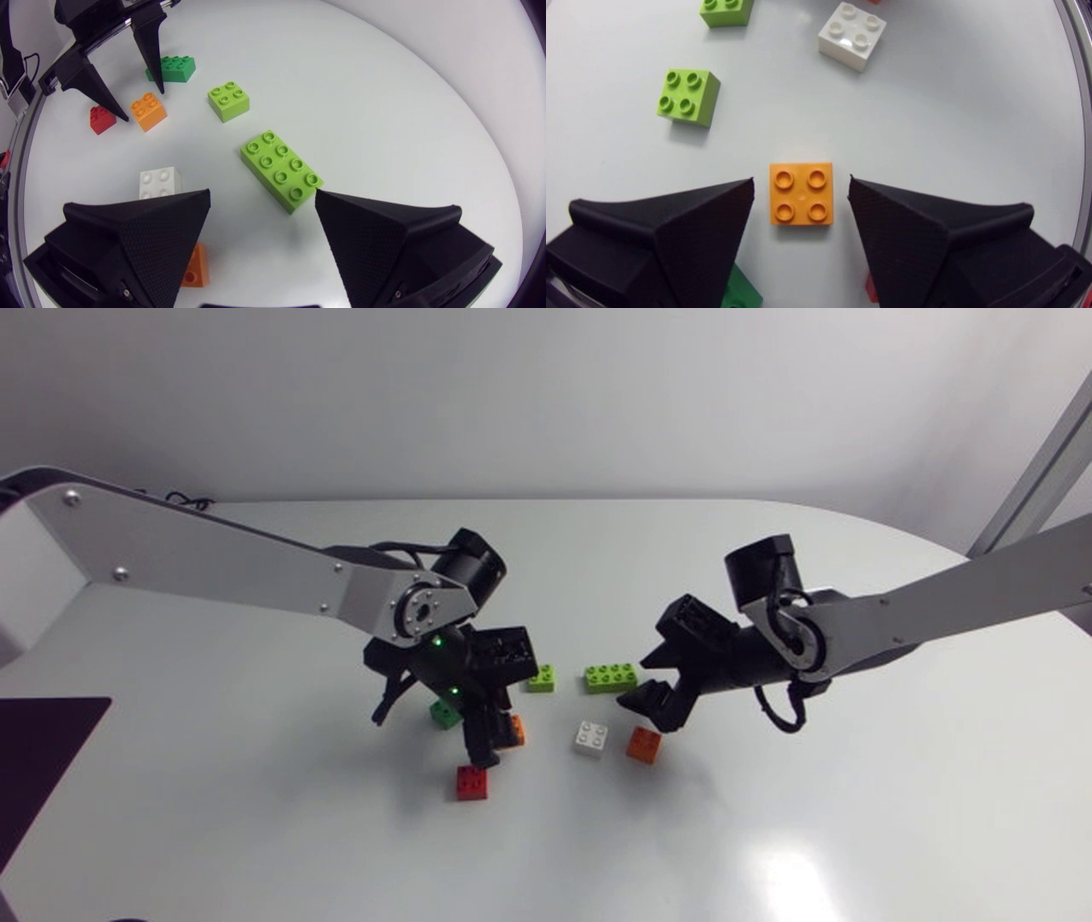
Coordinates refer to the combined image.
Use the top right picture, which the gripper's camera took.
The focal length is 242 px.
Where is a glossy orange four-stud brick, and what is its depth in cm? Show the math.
Pixel: (800, 194)
Opposite edges: (769, 194), (832, 194)
Apparent size = 832 − 769 = 63 px
Physical size ≈ 3.1 cm
Depth = focal length × physical size / apparent size = 242 × 3.1 / 63 = 11.9 cm
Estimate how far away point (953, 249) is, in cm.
4.5
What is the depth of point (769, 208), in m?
0.133
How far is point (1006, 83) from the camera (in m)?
0.135
